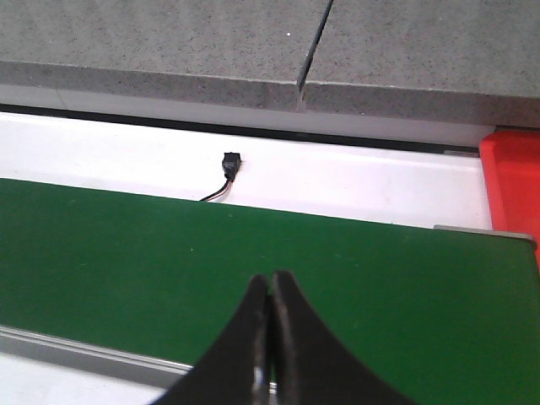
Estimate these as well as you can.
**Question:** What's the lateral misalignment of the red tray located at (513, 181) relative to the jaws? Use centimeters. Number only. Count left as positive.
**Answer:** -26.7

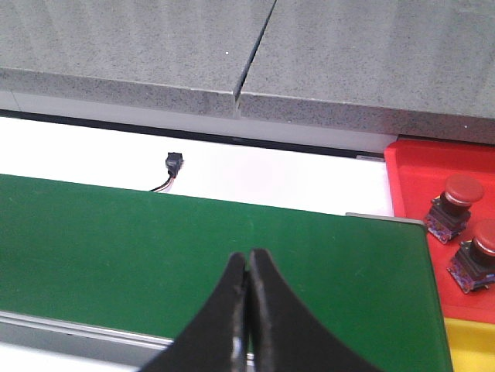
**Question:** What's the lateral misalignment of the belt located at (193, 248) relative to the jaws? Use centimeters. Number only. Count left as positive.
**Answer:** 5.2

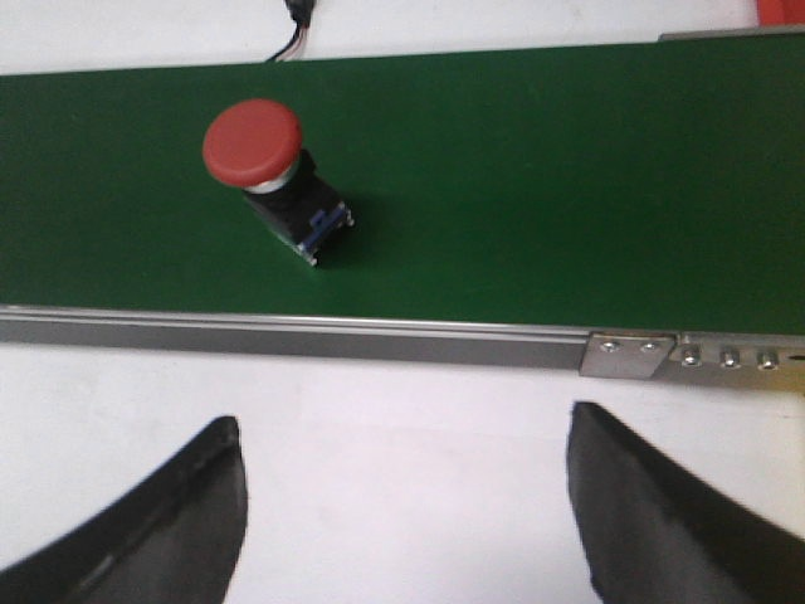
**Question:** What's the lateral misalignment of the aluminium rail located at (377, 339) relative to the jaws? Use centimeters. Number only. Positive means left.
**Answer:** 1.4

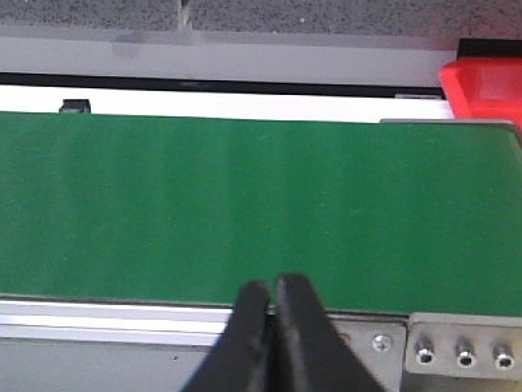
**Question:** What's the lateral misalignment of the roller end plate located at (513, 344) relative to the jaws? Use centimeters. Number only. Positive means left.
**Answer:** -8.6

